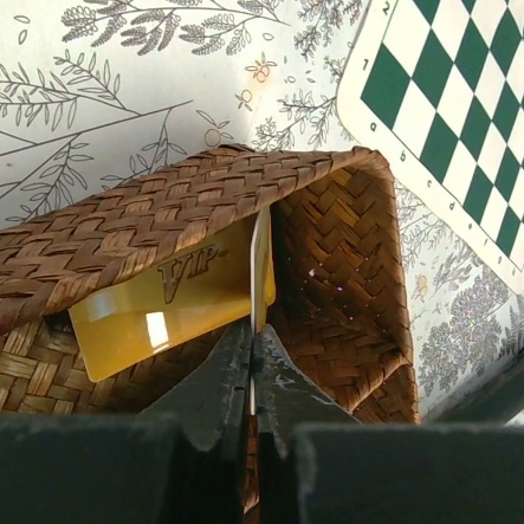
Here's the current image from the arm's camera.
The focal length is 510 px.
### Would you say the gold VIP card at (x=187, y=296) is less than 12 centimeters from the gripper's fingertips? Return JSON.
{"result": true}

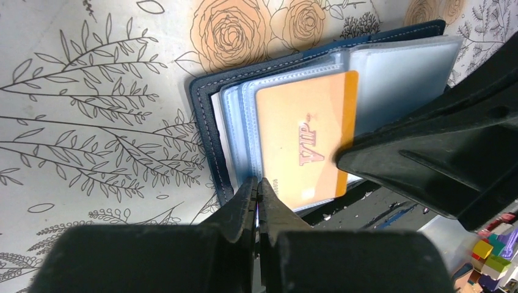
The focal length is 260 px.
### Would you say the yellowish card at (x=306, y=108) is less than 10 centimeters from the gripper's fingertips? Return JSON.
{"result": true}

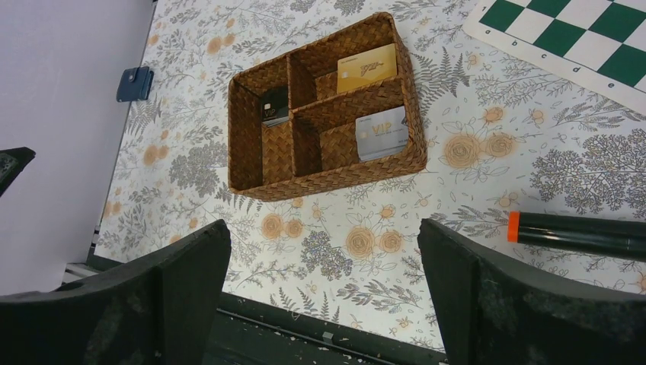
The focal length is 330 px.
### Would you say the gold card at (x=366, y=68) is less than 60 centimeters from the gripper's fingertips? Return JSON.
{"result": true}

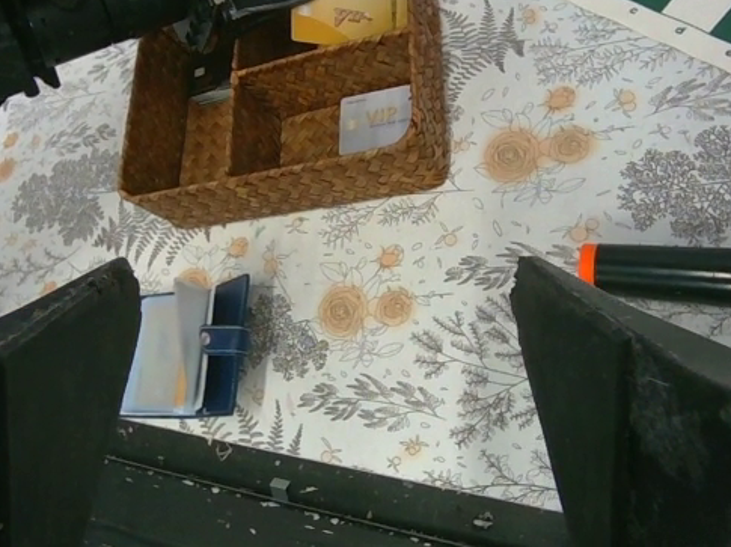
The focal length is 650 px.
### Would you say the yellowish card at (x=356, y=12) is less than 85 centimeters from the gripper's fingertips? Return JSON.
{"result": true}

